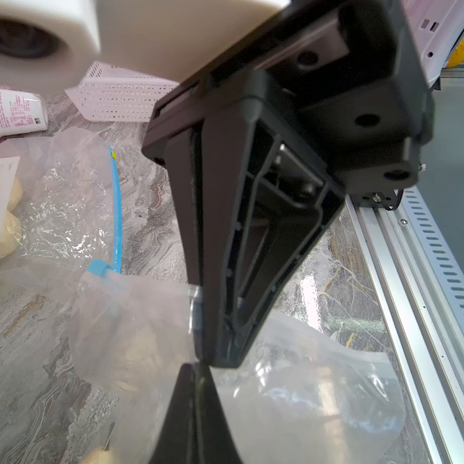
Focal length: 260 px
After a horizontal flip of this frame, like a selfie preview, where would the bag at (56, 229) appear: right or left?
Answer: right
Suppose the image is cut down the middle and the two halves trade places. Would the part of the bag at (56, 229) then sit in the left-hand half?
Answer: no
